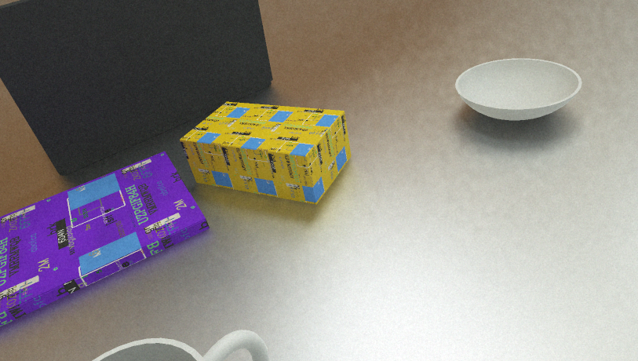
For the bowl at pixel column 518, row 88 and the box at pixel column 269, row 150, whose distance to the camera is larger? Format: JSON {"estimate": "bowl"}
Camera distance of the point at column 225, row 24? I need it in inches. No need to be exact. Format: JSON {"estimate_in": 24}
Depth estimate for the laptop at pixel column 123, row 64, please. I need it in inches. No need to be exact. Format: JSON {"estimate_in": 22}
Is it the point at column 383, row 318 or the point at column 187, row 171 that's farther from the camera? Format: JSON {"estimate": "point at column 187, row 171"}
Would you say the point at column 222, row 187 sits under 14 inches away from the camera? Format: JSON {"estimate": false}
